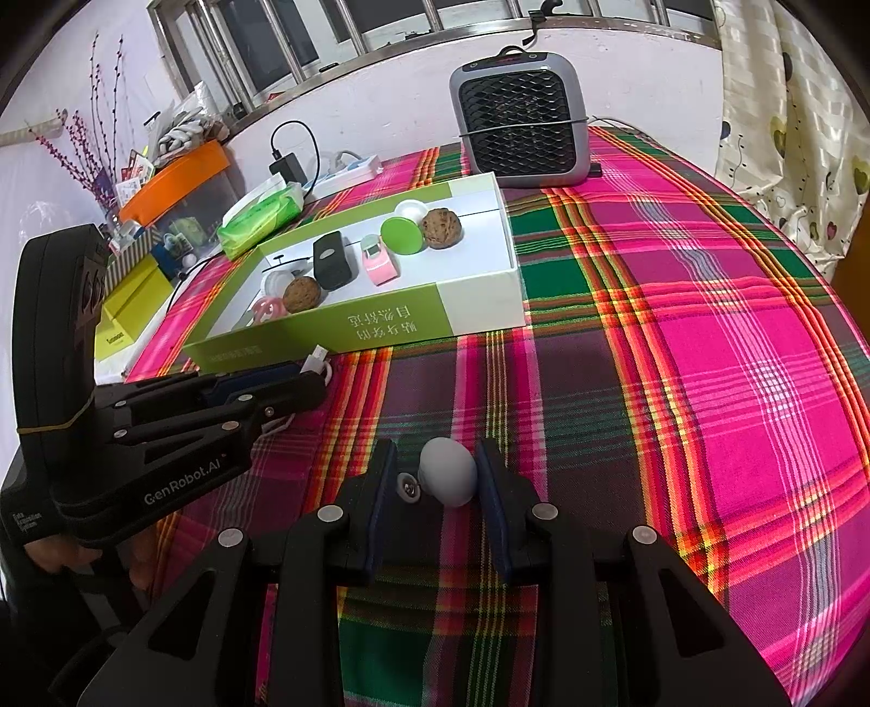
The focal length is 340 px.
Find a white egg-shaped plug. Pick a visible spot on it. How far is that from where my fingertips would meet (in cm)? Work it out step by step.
Where the fingertips would meet: at (435, 456), depth ≈ 12.9 cm
White egg-shaped plug: at (449, 471), depth ≈ 10.6 cm
Ahead = object depth − fingertip depth = 10.6 − 12.9 = -2.3 cm
Right of the fingertips ≈ 0.4 cm
Down from the fingertips ≈ -0.2 cm
Total distance = √(ahead² + right² + down²) = √((-2.3)² + 0.4² + (-0.2)²) = 2.3 cm
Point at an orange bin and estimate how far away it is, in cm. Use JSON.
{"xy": [180, 174], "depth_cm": 41.5}
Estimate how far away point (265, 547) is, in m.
0.067
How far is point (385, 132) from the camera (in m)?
0.507
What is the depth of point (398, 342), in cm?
18.0
